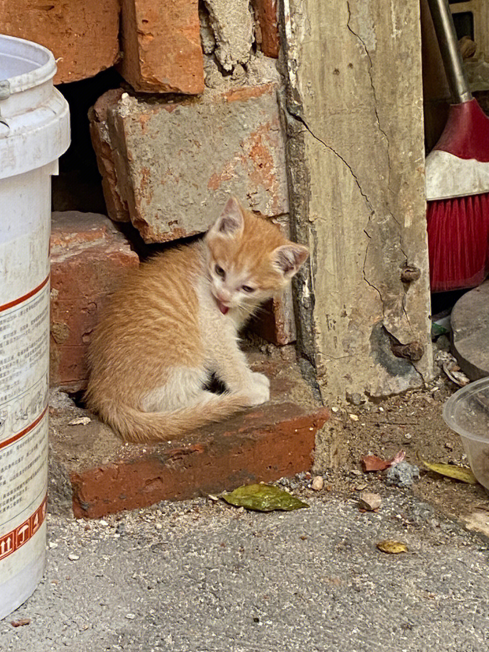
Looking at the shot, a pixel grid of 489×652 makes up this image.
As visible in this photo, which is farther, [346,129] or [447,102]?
[447,102]

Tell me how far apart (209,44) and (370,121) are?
1.44 ft

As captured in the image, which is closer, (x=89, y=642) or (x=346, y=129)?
(x=89, y=642)

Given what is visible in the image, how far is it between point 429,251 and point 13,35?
4.64 feet

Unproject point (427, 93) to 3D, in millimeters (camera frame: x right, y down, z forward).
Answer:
(609, -774, 3077)

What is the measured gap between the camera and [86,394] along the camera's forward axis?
7.50 ft

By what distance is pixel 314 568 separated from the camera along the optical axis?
1947 mm

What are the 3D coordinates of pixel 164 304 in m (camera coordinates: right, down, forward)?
(-0.20, -0.05, 2.30)

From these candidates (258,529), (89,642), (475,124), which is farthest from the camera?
(475,124)

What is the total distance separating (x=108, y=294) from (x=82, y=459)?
441 mm

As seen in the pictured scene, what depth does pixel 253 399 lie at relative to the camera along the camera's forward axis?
90.0 inches

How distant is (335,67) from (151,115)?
1.52 feet

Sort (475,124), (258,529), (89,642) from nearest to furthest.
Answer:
(89,642), (258,529), (475,124)

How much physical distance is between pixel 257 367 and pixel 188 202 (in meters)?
0.49

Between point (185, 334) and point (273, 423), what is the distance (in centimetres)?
31

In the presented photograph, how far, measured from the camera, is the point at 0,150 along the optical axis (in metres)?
1.40

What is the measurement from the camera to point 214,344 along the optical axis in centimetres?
234

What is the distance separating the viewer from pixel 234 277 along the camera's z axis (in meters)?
2.31

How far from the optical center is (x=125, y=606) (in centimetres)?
183

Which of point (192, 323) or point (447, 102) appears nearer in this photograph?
point (192, 323)

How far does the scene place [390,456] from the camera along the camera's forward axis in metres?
2.35

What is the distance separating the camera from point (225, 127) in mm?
2244

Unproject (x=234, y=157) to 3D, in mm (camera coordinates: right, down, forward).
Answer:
(-25, -415, 2278)
